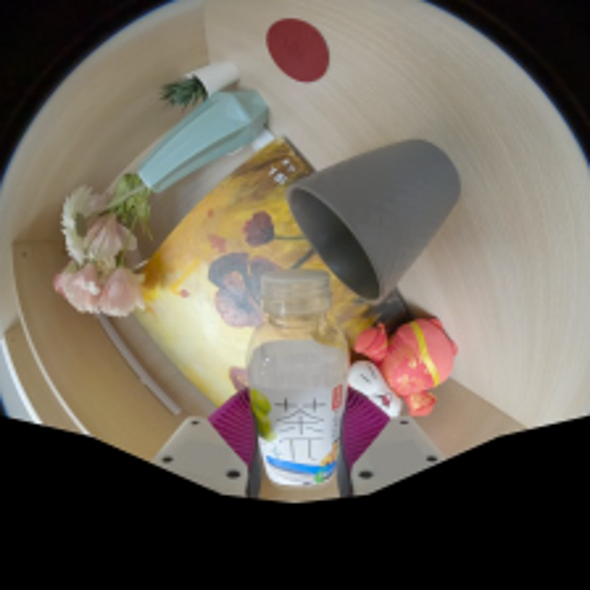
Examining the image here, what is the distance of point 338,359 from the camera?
0.354 ft

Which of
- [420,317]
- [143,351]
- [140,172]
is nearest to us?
[140,172]

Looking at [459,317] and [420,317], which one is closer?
[459,317]

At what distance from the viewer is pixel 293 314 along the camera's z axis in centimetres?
10.9

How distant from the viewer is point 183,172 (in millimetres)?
264

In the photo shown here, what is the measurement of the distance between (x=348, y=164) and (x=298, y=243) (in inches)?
8.27

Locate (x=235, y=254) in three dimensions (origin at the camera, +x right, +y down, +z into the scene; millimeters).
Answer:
(-87, -58, 324)

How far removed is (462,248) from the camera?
162 millimetres

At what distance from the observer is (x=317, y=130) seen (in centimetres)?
21.8

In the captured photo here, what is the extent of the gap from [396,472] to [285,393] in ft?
0.209

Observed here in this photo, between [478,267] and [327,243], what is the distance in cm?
13.9

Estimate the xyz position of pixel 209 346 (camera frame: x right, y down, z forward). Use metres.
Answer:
(-0.148, 0.089, 0.368)

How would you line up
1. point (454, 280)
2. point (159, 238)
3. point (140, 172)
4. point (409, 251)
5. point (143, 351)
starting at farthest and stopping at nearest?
point (143, 351), point (159, 238), point (140, 172), point (454, 280), point (409, 251)

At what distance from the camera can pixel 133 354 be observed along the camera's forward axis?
39.2 cm

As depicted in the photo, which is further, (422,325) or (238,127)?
(422,325)

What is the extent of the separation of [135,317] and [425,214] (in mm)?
500

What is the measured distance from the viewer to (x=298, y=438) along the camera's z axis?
0.107m

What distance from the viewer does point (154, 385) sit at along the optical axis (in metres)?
0.388

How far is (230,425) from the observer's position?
0.098 m

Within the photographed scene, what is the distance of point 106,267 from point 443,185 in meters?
0.381

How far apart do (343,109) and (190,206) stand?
1.055ft

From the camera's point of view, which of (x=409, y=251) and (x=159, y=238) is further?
(x=159, y=238)

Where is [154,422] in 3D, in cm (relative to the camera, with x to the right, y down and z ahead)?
(-27.3, 24.8, 32.6)
